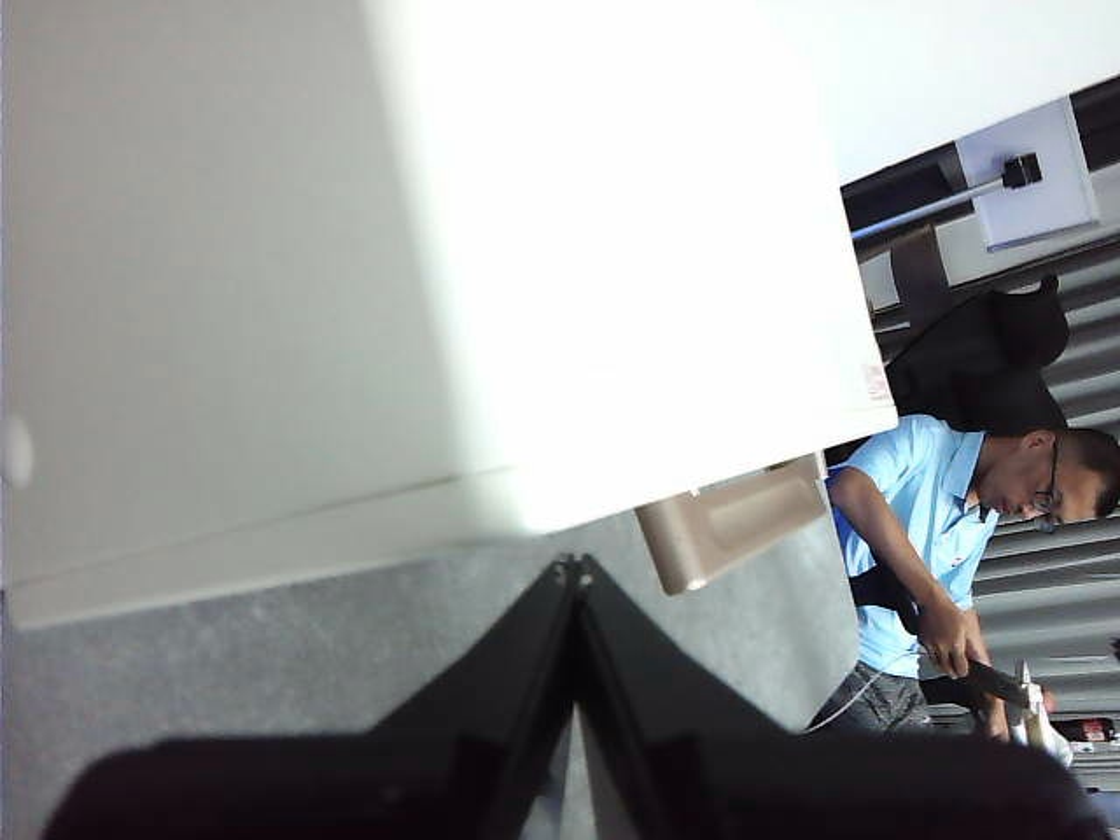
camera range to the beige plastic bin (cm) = 21.2
